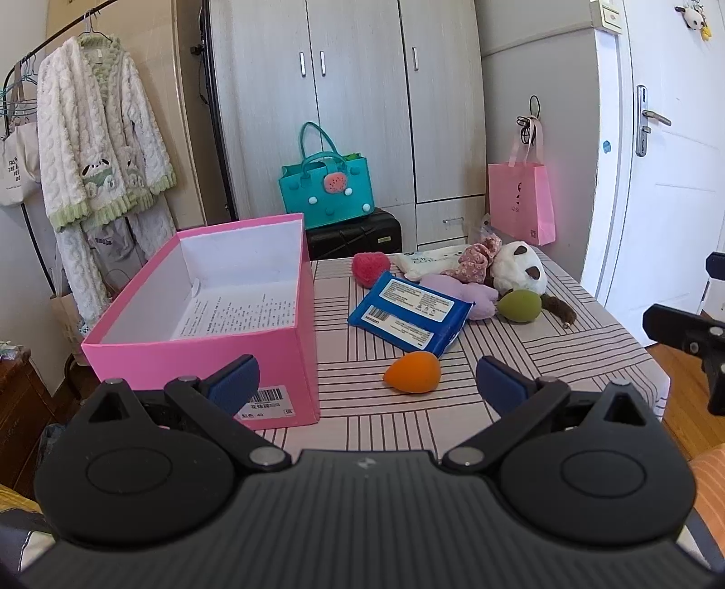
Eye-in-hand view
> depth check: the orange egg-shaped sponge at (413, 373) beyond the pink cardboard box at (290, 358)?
yes
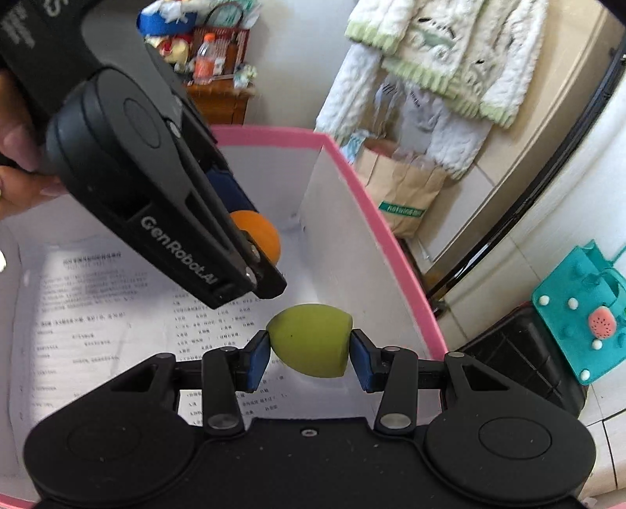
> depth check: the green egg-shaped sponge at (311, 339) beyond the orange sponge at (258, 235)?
no
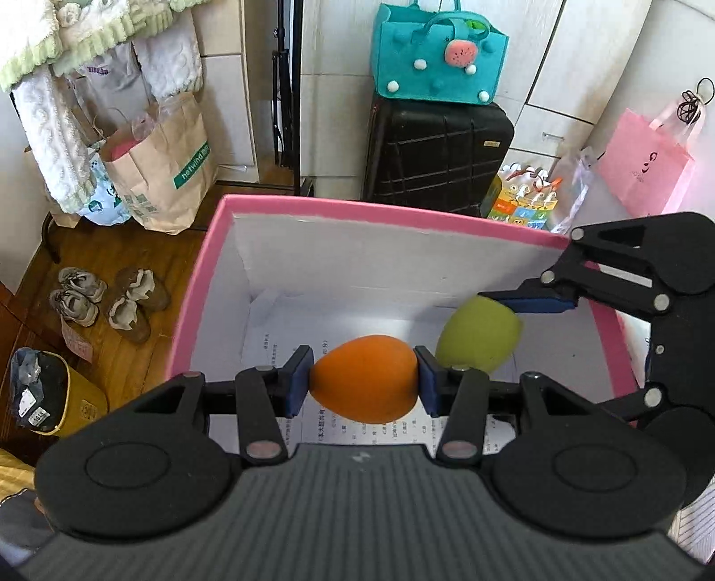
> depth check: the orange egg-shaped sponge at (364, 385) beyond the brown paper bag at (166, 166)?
no
